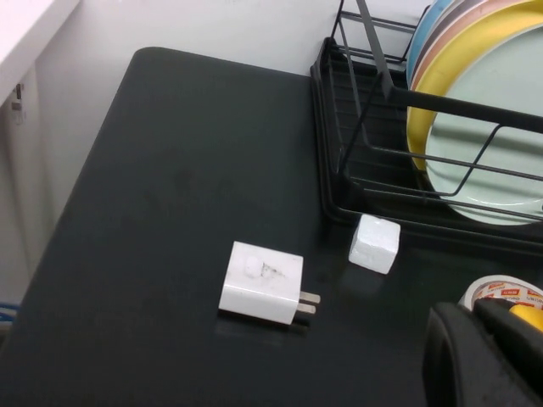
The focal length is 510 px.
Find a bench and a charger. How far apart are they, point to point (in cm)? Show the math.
Bench: pixel (170, 211), depth ~ 44.1 cm
Charger: pixel (261, 282), depth ~ 36.1 cm
Difference across the image ~ 9.4 cm
Depth difference = 44.1 - 36.1 = 8.0 cm
Total distance = sqrt(difference across the image**2 + depth difference**2) = sqrt(9.4**2 + 8.0**2) = 12.3 cm
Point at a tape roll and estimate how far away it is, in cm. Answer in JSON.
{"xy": [501, 293], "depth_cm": 42.4}
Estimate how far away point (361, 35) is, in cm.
69.8
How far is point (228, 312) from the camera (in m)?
0.372
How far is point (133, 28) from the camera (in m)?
0.681
